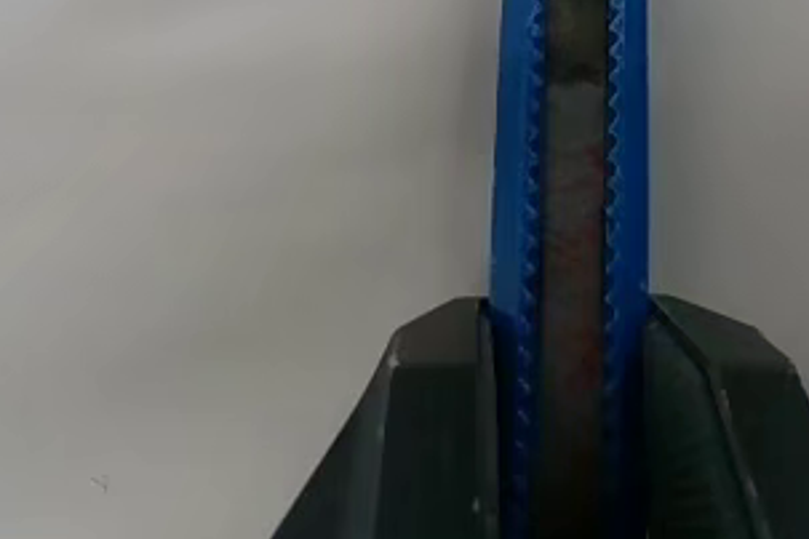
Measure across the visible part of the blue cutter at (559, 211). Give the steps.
Actual size ≈ 1.4 cm
Endpoints: (493, 211), (648, 212)
Apparent size = √((648 − 493)² + (212 − 211)²) = 155 px
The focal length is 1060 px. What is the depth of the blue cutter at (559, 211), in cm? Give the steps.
Distance = focal length × actual size ÷ apparent size = 1060 × 1.4 ÷ 155 = 9.6 cm
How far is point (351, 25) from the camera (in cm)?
11.9
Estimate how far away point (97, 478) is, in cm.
10.5
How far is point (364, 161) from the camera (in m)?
0.114
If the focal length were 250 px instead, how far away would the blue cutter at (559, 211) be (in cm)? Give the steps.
Distance = focal length × actual size ÷ apparent size = 250 × 1.4 ÷ 155 = 2.3 cm
